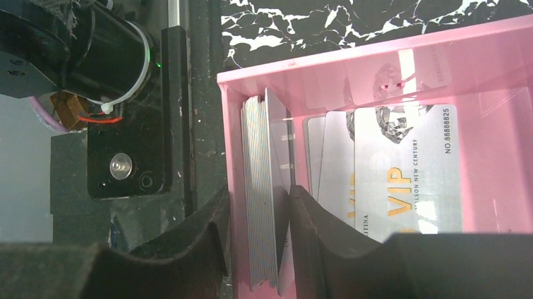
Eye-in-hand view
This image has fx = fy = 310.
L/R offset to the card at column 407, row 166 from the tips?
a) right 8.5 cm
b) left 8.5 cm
a
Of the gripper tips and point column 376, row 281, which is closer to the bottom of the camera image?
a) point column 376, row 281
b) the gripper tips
a
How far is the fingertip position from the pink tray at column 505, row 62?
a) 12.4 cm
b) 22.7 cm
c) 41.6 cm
a
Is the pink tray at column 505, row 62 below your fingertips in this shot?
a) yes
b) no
b
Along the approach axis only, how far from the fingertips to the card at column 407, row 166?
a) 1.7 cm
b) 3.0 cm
a
